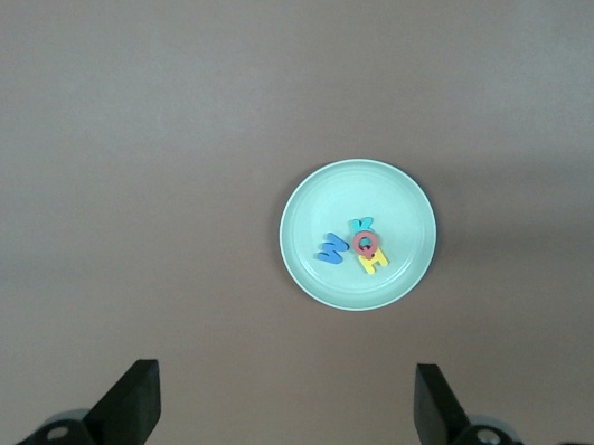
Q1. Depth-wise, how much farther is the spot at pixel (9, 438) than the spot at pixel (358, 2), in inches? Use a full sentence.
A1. The difference in camera distance, the spot at pixel (9, 438) minus the spot at pixel (358, 2), is 5.9 inches.

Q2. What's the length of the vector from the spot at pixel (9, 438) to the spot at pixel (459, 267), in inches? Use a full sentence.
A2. The direct distance between the spot at pixel (9, 438) and the spot at pixel (459, 267) works out to 28.0 inches.

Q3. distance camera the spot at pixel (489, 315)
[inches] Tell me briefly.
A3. The spot at pixel (489, 315) sits 23.3 inches from the camera.

